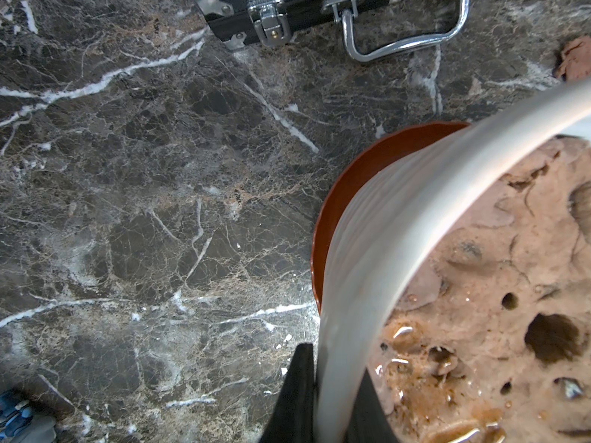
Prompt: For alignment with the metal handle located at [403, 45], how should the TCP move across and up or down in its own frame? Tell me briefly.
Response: You'd move 6.2 cm right and 11.0 cm up.

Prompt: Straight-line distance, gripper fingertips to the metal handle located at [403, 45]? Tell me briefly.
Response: Close to 22.2 cm.

